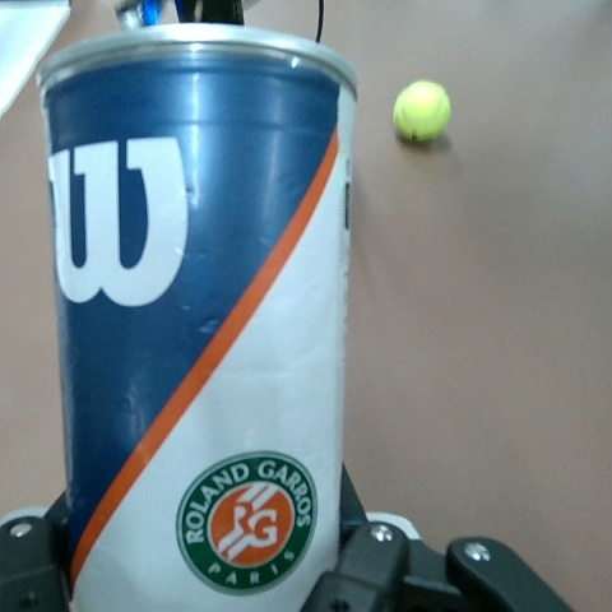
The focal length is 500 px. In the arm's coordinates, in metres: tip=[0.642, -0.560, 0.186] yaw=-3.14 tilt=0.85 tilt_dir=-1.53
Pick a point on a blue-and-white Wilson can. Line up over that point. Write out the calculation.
Blue-and-white Wilson can: pixel (199, 139)
Where the gripper would land: (216, 498)
Error right in the image ≈ 0.008 m (measured in the arm's xy plane; from this camera angle, the point appears left of the landing spot)
Error up in the image ≈ 0.012 m
Image right, in the arm's axes = (cos(yaw), sin(yaw)) = (cos(-3.14), sin(-3.14)) = (-1.000, -0.002)
Image up, in the arm's axes = (-sin(yaw), cos(yaw)) = (0.002, -1.000)
Move = error right × image right + error up × image up = 0.008 × (-1.000, -0.002) + 0.012 × (0.002, -1.000) = (-0.008, -0.012) m
New position = tip + move = (0.642, -0.560) + (-0.008, -0.012) = (0.634, -0.572) m
Length of the move = √((-0.008)² + (-0.012)²) = 0.014 m
Already lined up (within 0.02 m)? 0.014 < 0.02, so yes
